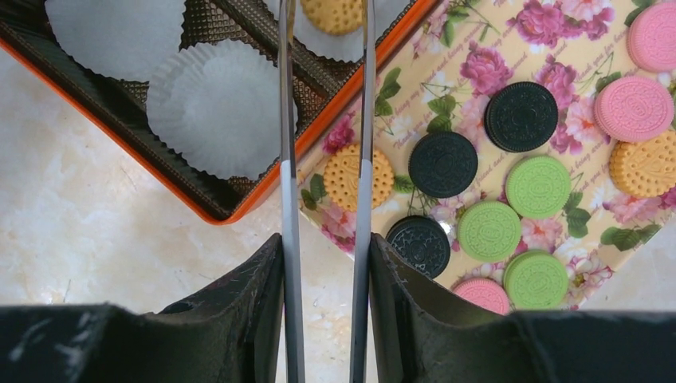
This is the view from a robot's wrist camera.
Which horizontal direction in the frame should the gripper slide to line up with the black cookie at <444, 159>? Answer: right
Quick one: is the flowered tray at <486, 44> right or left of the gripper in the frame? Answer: right
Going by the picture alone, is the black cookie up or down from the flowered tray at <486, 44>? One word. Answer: down
